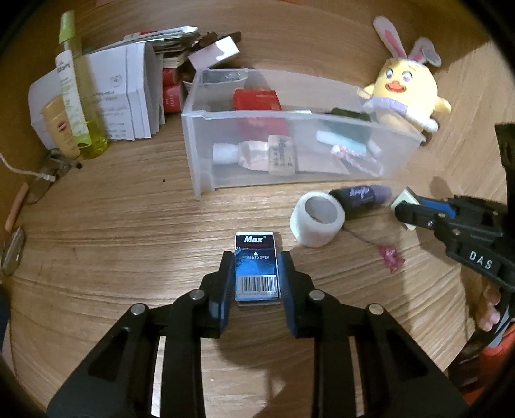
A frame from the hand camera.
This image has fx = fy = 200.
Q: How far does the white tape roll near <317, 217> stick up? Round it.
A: 1 in.
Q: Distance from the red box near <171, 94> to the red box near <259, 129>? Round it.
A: 8 in.
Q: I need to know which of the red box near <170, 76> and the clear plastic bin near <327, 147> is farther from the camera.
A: The red box.
